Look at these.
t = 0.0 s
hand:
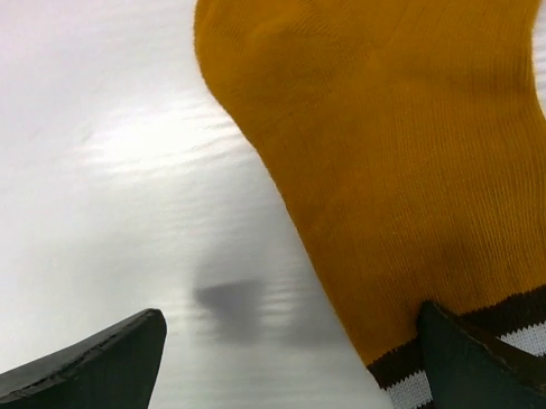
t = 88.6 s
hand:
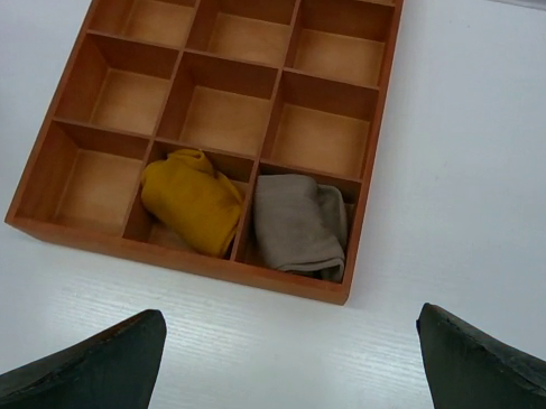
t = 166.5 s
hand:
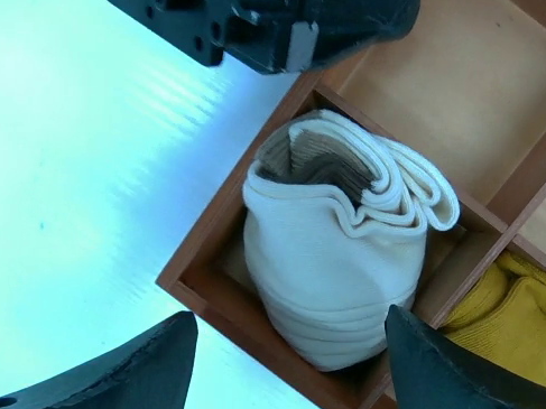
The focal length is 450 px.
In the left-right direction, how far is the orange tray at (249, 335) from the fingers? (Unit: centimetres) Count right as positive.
-1.5
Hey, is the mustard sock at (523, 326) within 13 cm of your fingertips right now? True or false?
True
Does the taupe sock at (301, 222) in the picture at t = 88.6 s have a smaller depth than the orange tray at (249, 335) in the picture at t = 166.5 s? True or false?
False
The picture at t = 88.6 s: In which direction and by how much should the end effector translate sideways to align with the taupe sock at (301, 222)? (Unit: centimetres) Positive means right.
0.2
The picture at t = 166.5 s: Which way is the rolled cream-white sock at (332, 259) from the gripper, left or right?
right
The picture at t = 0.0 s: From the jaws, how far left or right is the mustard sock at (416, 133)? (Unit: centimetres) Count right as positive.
3.6
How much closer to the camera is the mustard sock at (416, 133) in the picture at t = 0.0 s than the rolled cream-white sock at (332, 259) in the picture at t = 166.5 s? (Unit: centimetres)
2.3
